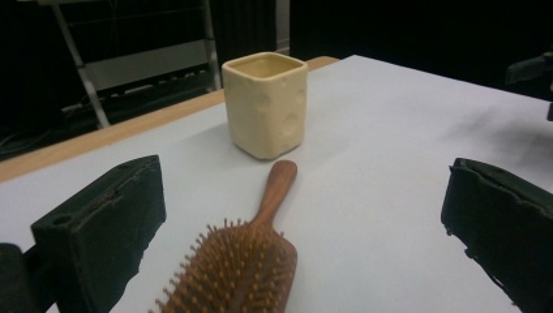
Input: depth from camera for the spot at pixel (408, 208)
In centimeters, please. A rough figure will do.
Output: The spot at pixel (408, 208) sits about 30 cm away.
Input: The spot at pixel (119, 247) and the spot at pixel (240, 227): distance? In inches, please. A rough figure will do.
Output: Just about 7 in.
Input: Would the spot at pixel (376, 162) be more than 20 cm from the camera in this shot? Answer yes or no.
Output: Yes.
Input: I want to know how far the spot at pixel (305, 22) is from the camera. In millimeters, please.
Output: Approximately 1198 mm.
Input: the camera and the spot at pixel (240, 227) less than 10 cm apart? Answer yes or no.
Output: No.
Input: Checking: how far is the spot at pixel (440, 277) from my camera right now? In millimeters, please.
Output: Roughly 235 mm.
